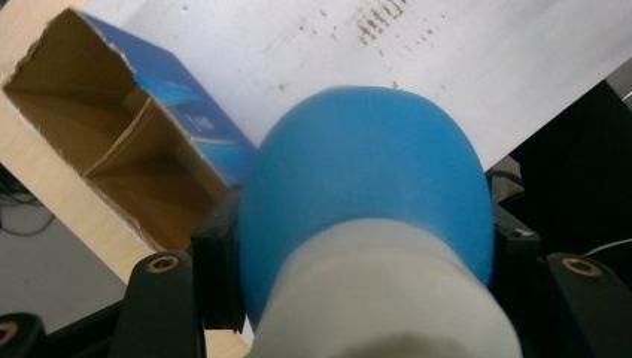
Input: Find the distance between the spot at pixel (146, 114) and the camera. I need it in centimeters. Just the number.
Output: 27.5
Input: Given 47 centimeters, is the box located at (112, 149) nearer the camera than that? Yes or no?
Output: Yes.
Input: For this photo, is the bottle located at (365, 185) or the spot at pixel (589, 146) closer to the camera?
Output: bottle located at (365, 185)
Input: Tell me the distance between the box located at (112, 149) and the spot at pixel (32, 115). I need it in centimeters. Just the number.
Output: 8.2
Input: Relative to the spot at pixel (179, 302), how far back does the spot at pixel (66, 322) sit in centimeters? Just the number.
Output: 119.1
